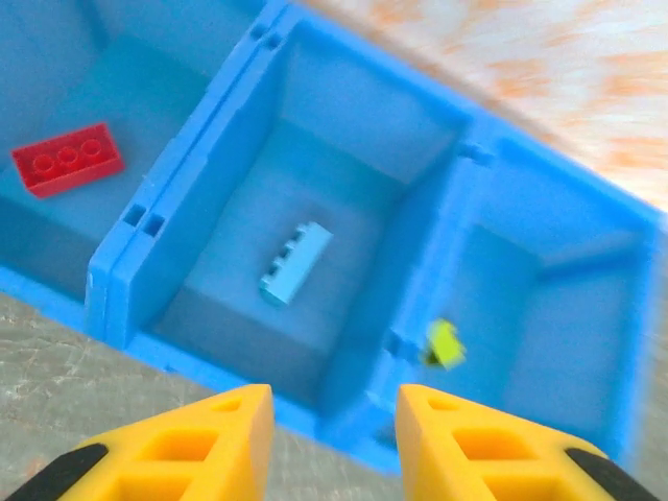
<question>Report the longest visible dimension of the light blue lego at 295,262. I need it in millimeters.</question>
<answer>66 mm.</answer>
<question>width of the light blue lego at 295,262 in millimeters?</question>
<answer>27 mm.</answer>
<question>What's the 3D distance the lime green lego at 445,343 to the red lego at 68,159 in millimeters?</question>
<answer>310 mm.</answer>
